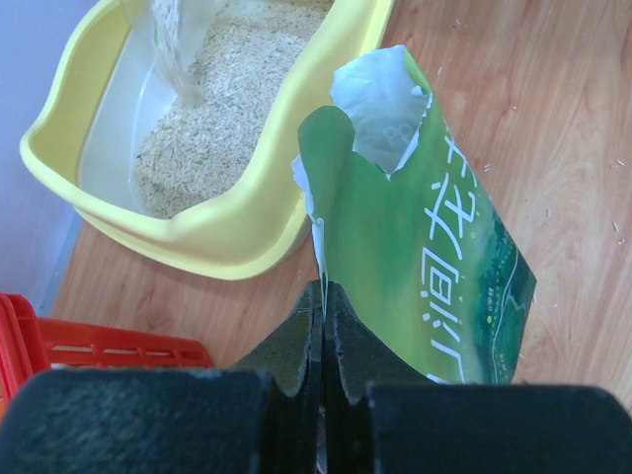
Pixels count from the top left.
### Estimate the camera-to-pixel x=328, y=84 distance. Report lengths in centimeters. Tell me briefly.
Close to 34.0 cm.

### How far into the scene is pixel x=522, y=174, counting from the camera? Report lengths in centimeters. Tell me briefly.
It's 38.8 cm away.

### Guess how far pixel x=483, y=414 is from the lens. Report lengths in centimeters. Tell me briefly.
Its depth is about 3.2 cm.

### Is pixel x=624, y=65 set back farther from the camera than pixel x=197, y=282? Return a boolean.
false

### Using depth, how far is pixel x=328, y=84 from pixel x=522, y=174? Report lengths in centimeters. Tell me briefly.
~19.8 cm

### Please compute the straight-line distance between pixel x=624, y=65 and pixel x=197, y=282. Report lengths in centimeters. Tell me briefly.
Close to 47.1 cm.

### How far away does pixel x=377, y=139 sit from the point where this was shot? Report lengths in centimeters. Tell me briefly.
The camera is 21.3 cm from pixel x=377, y=139.

